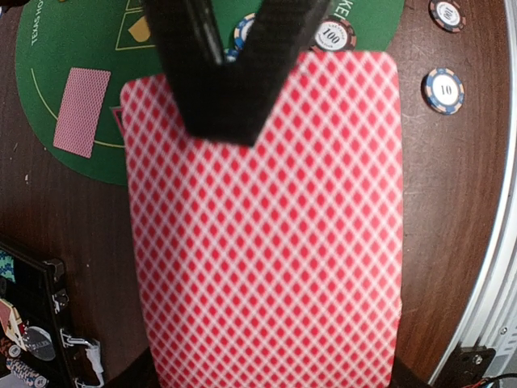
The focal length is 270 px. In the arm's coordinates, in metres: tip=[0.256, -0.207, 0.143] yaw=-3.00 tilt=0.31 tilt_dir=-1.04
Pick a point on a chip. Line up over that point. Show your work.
Chip: at (447, 15)
Spot straight below the gripper: (288, 244)
Error right in the picture ~ 0.152 m
Error up in the picture ~ 0.215 m
Picture right, in the arm's axes = (cos(yaw), sin(yaw)) = (cos(-3.00), sin(-3.00)) = (-0.990, -0.141)
Picture up, in the arm's axes = (-sin(yaw), cos(yaw)) = (0.141, -0.990)
Move = error right * picture right + error up * picture up = 0.152 * (-0.990, -0.141) + 0.215 * (0.141, -0.990) = (-0.120, -0.234) m
Goal = tip + move = (0.256, -0.207) + (-0.120, -0.234) = (0.136, -0.441) m
Distance to move = sqrt((-0.120)**2 + (-0.234)**2) = 0.263 m
Already lined up (within 0.02 m)? 0.263 >= 0.02, so no
